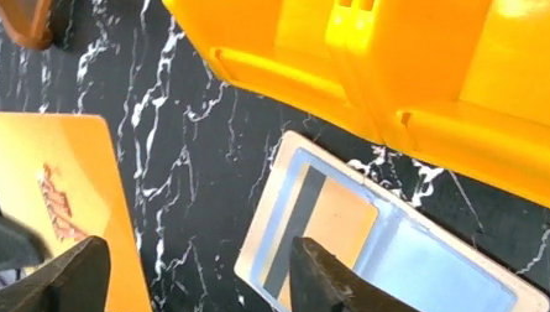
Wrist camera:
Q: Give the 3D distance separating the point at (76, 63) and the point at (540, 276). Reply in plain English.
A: The actual distance between the point at (76, 63) and the point at (540, 276) is close to 43.9 cm.
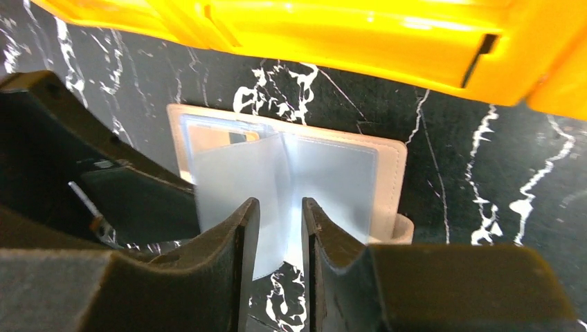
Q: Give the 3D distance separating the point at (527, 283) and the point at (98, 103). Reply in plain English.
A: The actual distance between the point at (527, 283) and the point at (98, 103) is close to 31.2 cm.
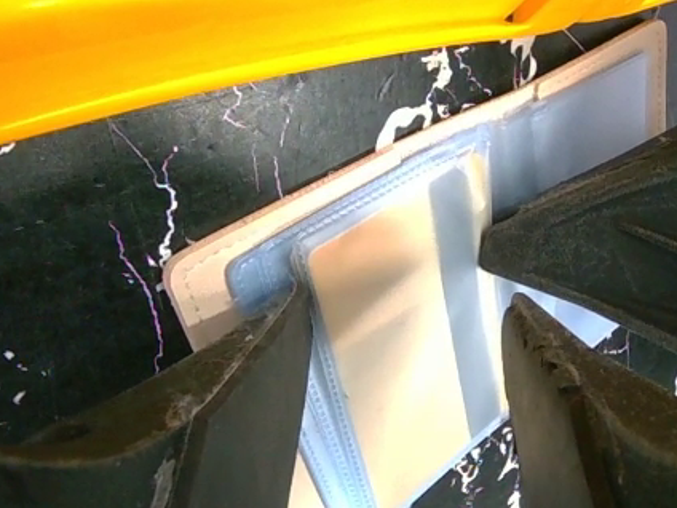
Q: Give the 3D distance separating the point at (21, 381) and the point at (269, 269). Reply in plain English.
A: The actual distance between the point at (21, 381) and the point at (269, 269) is close to 5.0 cm.
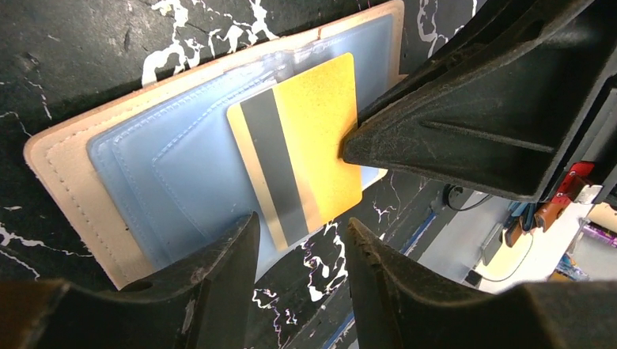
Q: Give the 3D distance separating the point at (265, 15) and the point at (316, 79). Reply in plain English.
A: The actual distance between the point at (265, 15) and the point at (316, 79) is close to 3.0 cm.
